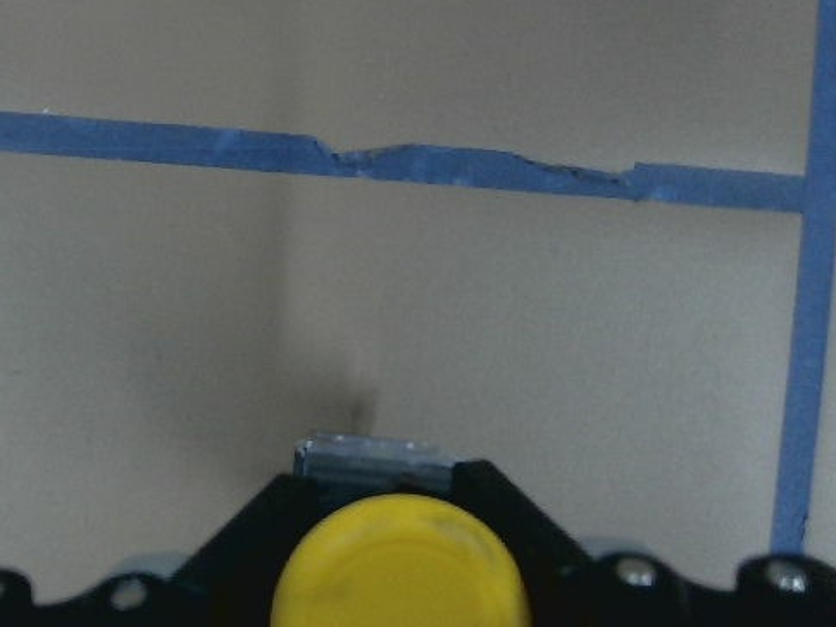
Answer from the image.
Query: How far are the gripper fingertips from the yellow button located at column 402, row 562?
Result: ~4 centimetres
